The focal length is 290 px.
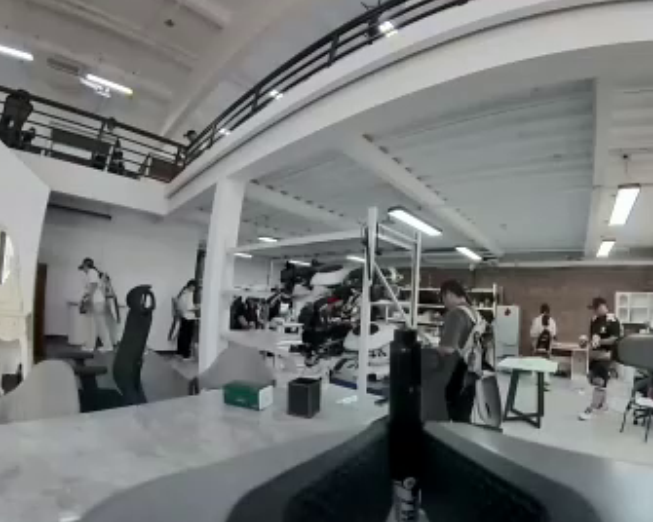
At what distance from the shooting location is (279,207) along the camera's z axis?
455.7cm

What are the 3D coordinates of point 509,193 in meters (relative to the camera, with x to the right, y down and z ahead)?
(2.333, -0.933, 3.298)

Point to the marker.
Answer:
(400,519)

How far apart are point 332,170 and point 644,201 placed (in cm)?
415.4

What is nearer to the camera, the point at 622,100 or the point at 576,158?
the point at 622,100

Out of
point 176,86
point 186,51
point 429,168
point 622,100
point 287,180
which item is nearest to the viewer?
point 622,100

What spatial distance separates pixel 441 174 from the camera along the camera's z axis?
3197mm

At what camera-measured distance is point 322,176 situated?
375.4 centimetres

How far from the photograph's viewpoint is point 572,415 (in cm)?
274.9

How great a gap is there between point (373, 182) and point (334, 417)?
3.228 metres

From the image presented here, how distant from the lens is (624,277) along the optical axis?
3.516 metres

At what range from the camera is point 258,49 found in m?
4.405

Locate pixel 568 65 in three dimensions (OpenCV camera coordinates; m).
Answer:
(1.153, -1.060, 1.030)

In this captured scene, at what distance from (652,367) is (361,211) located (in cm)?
495.0

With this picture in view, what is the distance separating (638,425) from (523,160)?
3.698 meters

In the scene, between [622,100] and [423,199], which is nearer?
[622,100]

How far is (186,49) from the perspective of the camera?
18.670ft

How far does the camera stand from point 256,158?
2.878 meters
